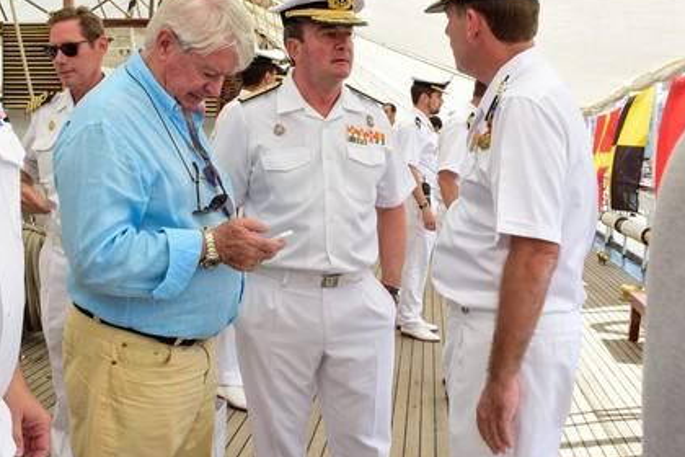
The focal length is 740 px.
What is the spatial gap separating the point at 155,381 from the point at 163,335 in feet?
0.36

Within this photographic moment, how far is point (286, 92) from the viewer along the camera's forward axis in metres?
2.55

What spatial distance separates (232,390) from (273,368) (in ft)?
6.02

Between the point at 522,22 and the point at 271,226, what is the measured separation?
1012 millimetres

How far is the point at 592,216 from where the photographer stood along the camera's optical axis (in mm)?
1963

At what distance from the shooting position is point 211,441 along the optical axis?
6.71 feet

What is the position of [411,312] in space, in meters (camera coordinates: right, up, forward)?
(0.55, -0.66, 5.89)

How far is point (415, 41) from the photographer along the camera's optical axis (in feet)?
21.7

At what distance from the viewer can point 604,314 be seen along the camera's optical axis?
22.2 feet

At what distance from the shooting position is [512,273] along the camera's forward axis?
1.77 metres

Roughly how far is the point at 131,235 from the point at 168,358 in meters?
0.35

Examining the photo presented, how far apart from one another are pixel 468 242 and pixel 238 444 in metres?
2.09

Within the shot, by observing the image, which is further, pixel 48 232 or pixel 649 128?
pixel 649 128

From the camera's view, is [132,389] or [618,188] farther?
[618,188]

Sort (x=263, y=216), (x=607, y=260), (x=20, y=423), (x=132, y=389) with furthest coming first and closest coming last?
(x=607, y=260)
(x=263, y=216)
(x=132, y=389)
(x=20, y=423)

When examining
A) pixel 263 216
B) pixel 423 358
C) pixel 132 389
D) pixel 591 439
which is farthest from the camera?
pixel 423 358

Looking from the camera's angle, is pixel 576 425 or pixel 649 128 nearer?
pixel 576 425

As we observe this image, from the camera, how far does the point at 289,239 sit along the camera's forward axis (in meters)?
2.41

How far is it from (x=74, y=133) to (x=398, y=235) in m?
1.42

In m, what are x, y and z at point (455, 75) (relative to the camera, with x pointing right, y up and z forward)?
(1.49, 2.02, 9.72)

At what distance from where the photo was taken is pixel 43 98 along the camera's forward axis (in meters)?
3.29

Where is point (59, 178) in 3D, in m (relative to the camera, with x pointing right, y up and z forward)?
(-0.66, 0.12, 1.72)

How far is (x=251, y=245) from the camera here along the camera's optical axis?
1.78 metres
